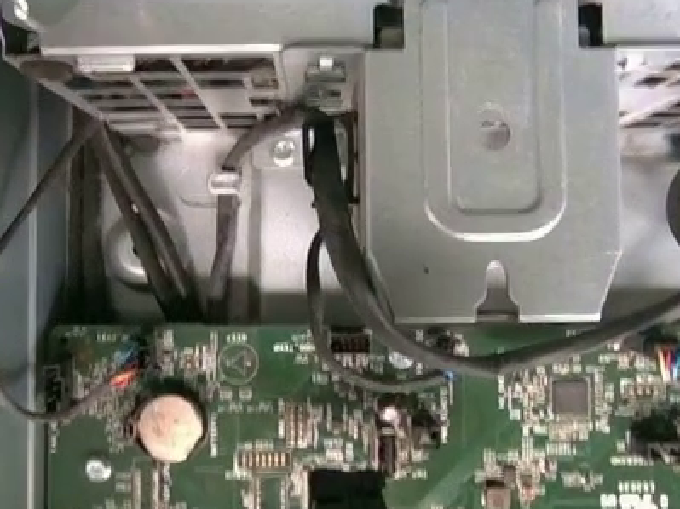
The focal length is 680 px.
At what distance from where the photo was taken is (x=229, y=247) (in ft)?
0.729

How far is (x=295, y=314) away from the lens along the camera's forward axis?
8.78 inches

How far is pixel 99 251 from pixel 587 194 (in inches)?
6.21

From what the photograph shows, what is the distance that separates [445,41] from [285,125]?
6.7 centimetres

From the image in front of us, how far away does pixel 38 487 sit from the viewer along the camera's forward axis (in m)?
0.204

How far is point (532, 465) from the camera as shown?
21.3 centimetres

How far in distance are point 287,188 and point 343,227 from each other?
88mm

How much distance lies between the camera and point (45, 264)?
20.5 cm

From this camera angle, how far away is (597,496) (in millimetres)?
214

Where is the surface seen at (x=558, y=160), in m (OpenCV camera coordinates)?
(0.041, -0.018, 0.131)

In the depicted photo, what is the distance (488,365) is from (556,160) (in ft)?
0.262

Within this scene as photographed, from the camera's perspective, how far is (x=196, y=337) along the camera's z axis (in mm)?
210

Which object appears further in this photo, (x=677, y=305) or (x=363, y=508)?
(x=677, y=305)

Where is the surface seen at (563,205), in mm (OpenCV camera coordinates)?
(42, -9, 131)

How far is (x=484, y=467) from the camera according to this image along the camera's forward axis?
0.213 m

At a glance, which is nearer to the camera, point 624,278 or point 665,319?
point 665,319

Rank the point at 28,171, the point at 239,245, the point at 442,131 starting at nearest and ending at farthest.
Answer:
1. the point at 442,131
2. the point at 28,171
3. the point at 239,245

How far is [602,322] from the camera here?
209 millimetres

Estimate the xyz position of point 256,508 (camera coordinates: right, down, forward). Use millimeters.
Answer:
(-26, 78, 210)

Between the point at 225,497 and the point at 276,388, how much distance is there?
3.7cm

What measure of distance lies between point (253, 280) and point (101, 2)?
113 millimetres

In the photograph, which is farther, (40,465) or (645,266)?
(645,266)

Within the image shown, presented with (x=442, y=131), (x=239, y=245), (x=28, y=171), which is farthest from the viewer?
(x=239, y=245)
